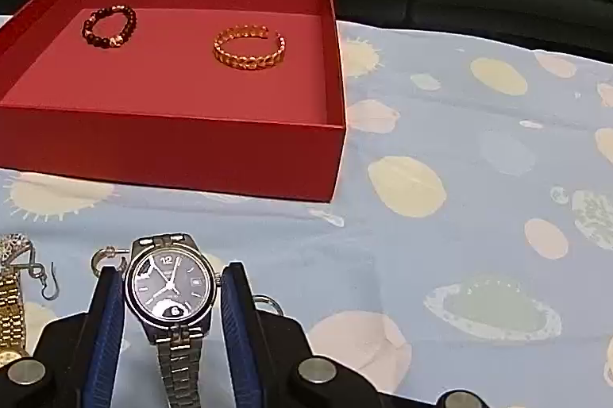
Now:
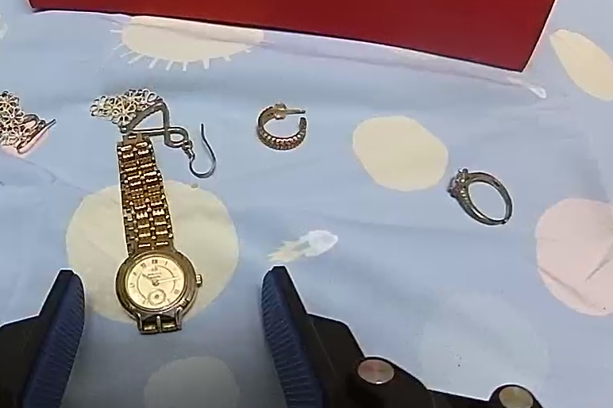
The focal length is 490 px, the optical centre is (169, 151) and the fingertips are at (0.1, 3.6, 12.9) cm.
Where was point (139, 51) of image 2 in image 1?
[18, 205]
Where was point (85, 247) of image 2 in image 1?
out of view
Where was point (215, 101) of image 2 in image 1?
[65, 244]
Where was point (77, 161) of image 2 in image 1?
out of view
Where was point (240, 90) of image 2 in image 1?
[83, 236]
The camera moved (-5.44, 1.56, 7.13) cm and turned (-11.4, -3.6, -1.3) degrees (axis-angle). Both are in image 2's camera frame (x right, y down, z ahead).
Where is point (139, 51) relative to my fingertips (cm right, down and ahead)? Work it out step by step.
Same point in image 1: (18, 205)
Lens distortion: small
Corrected for the turn = (18, 205) rotated by (11.4, 3.6, 1.3) degrees = (51, 104)
Parallax in x = 51 - 139 = -88 px
Pixels from centre = 51 - 169 = -118 px
Depth = (focal length × move right - pixels from centre × move ahead) / parallax = (490 × (-5.44) - (-118) × 7.13) / (-88) = (-2665.6 - (-841.34)) / (-88) = -1824.26 / (-88) = 20.7 cm
Right of the camera = (x - centre x) × depth / focal length = (139 - 169) × 20.7 / 490 = -1.3 cm
Down from the camera = (y - centre y) × depth / focal length = (51 - 151) × 20.7 / 490 = -4.2 cm
From the fingertips = (right, down, depth) - fingertips = (-1.3, -4.2, 20.7) - (0.1, 3.6, 12.9) = (-1.4, -7.8, 7.8) cm
If I closed now, would that point be between the fingertips? no
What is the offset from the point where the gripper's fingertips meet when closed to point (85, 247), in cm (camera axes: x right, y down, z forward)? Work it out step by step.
Same point in image 1: out of view, so can't triangulate
Depth ≈ 14.7 cm
Right of the camera = (x - centre x) × depth / focal length = (85 - 169) × 14.7 / 490 = -2.5 cm
Down from the camera = (y - centre y) × depth / focal length = (247 - 151) × 14.7 / 490 = 2.9 cm
From the fingertips = (right, down, depth) - fingertips = (-2.5, 2.9, 14.7) - (0.1, 3.6, 12.9) = (-2.6, -0.7, 1.8) cm
If I closed now, would that point be between the fingertips? no
